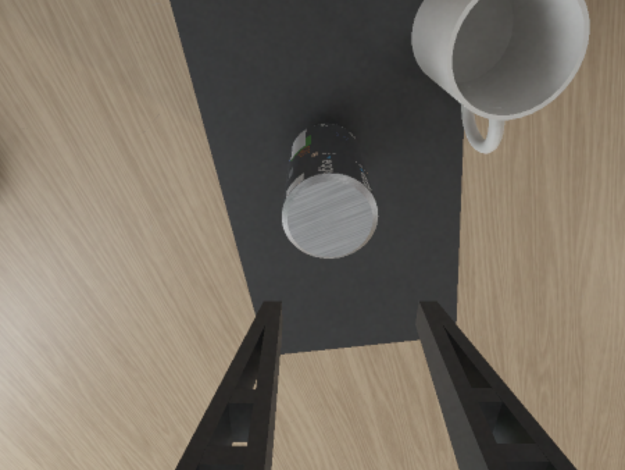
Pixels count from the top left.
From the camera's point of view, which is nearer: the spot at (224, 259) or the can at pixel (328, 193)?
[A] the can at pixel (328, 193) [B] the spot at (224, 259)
[A] the can at pixel (328, 193)
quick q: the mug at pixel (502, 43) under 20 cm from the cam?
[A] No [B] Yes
[A] No
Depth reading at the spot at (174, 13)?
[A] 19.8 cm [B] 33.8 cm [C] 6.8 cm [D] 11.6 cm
[B] 33.8 cm
